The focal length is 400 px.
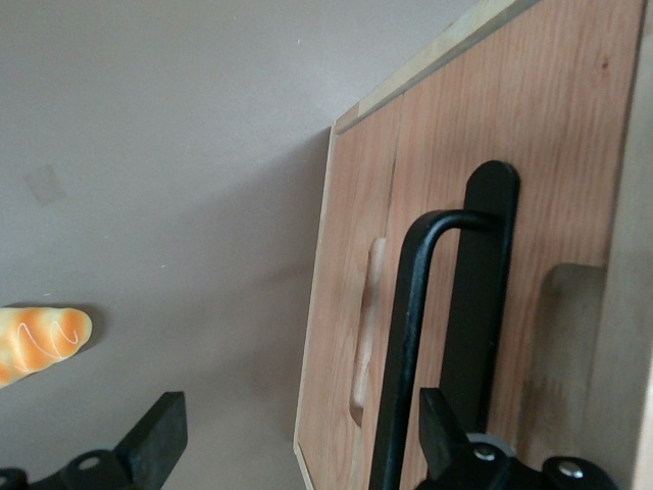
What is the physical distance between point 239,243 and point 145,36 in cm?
19.9

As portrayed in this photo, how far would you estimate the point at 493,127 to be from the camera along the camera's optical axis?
162mm

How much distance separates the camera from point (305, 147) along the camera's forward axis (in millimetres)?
392

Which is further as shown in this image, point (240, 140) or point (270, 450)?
point (270, 450)

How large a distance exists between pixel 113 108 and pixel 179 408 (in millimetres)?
302

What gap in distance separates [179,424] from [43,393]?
28.9 cm

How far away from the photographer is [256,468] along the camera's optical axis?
401 millimetres

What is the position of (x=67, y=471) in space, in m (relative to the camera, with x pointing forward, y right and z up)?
(0.098, -0.065, -0.055)

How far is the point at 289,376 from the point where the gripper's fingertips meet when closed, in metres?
0.254

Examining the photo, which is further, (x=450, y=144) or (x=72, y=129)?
(x=72, y=129)

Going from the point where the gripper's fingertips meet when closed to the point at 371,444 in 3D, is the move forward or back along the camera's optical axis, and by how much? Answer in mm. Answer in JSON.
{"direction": "forward", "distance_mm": 69}

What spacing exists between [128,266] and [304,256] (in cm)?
16.3

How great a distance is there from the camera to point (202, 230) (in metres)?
0.370

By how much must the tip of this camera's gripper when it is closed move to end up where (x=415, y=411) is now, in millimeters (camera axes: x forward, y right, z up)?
(25, 53, -25)

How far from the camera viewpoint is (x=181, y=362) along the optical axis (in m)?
0.373

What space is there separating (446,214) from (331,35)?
314mm

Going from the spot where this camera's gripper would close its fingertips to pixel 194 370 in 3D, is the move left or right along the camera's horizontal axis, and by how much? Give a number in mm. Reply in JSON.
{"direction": "left", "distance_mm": 117}

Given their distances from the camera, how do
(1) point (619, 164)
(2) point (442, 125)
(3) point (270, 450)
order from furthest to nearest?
(3) point (270, 450) > (2) point (442, 125) > (1) point (619, 164)

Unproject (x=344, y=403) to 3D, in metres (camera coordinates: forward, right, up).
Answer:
(0.284, 0.011, -0.110)

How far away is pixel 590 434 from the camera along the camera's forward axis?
107mm

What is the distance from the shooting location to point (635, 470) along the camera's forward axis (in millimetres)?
95

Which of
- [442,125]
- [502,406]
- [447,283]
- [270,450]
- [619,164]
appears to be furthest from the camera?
[270,450]

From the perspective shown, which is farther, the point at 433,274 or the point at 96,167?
the point at 96,167

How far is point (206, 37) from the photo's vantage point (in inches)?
14.11

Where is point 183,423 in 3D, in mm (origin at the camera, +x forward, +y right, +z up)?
(144, -54, -63)

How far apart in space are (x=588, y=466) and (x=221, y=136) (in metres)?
0.356

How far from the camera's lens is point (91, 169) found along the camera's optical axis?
1.116ft
